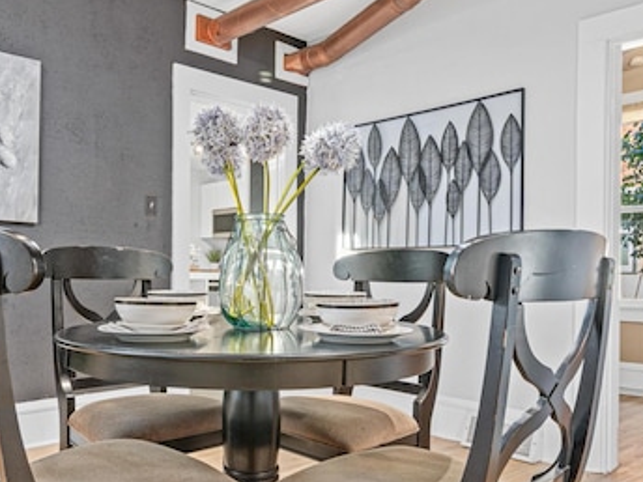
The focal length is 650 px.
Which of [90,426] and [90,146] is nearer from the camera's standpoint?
[90,426]

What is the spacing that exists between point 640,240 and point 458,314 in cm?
259

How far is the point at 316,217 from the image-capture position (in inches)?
184

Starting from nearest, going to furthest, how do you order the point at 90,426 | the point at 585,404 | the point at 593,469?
the point at 585,404 < the point at 90,426 < the point at 593,469

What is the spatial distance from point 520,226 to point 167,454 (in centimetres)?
259

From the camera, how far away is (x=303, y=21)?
440cm

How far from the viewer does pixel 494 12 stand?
380 centimetres

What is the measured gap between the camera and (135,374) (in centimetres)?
121

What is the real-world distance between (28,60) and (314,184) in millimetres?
2103

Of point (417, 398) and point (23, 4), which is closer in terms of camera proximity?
point (417, 398)

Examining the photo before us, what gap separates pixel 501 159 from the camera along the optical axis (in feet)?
12.1

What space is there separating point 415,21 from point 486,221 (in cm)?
134

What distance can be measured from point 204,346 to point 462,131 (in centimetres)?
288

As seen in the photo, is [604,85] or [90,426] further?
[604,85]

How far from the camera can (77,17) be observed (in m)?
3.49

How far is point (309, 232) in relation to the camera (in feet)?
15.5

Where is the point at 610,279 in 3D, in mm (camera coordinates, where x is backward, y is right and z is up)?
(-1339, 559, -79)

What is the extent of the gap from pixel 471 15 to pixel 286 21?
3.87ft

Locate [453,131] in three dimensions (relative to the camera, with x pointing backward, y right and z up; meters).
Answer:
(-3.92, 0.74, 0.62)

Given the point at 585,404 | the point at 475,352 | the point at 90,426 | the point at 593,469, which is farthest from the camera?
the point at 475,352

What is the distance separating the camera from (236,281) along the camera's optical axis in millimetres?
1676

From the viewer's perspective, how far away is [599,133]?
3.31 meters

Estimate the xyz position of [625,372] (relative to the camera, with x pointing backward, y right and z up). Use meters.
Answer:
(-5.51, 2.44, -1.08)
